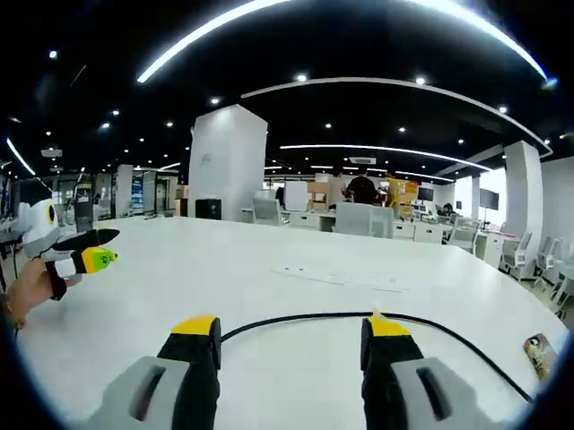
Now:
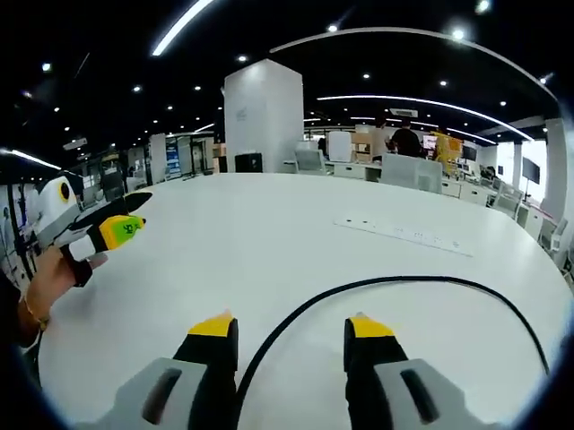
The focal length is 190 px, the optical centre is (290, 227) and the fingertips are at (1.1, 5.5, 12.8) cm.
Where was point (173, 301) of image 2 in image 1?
[138, 323]
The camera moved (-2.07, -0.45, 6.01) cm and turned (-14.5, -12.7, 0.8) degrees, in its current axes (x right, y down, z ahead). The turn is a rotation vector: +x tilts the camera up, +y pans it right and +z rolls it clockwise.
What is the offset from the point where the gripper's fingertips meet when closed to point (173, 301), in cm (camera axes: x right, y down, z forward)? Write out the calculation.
Match in image 1: (138, 323)
Lens distortion: too large to triangulate
Depth by eye ≈ 17.4 cm
Right of the camera ≈ -13.2 cm
Down from the camera ≈ 8.4 cm
Offset = (right, down, depth) - fingertips = (-13.2, 8.4, 17.4) - (1.1, 5.5, 12.8) = (-14.3, 2.9, 4.6) cm
Between the fingers? no
